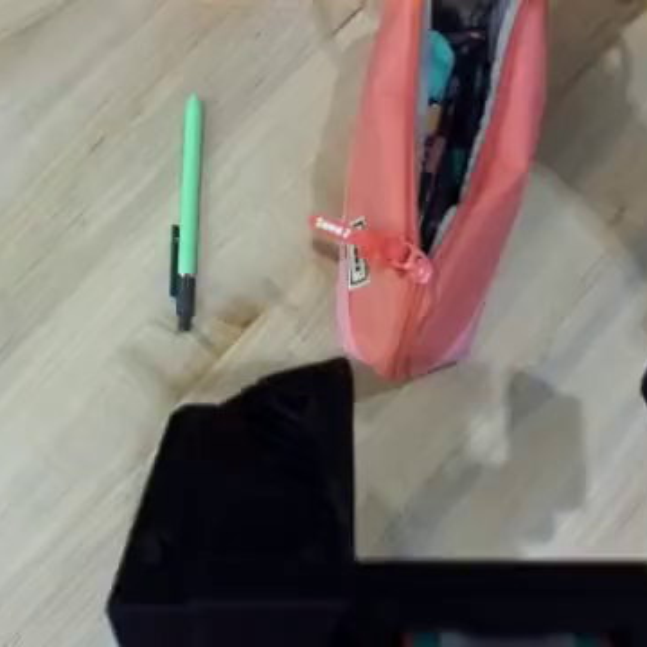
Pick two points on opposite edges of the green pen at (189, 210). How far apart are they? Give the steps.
Actual size: about 14.4 cm
Edge pixels: (182, 331), (196, 98)
Apparent size = sqrt((196 - 182)^2 + (331 - 98)^2) = 233 px
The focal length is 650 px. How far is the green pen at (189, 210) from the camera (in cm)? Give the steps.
Distance from the camera = focal length * actual size / apparent size = 650 * 14.4 / 233 = 40.2 cm
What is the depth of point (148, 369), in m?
0.383
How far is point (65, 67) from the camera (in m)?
0.407
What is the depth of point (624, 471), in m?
0.387
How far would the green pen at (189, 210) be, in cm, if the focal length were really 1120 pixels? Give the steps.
Distance from the camera = focal length * actual size / apparent size = 1120 * 14.4 / 233 = 69.2 cm
